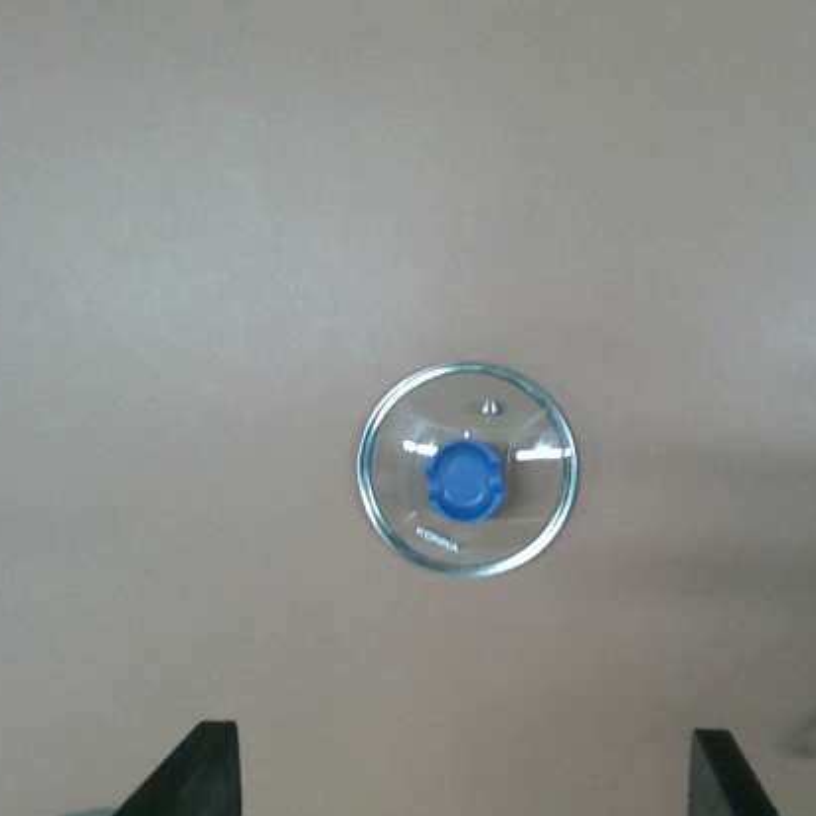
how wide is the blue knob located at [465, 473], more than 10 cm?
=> no
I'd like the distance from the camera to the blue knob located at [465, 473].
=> That's 0.558 m.
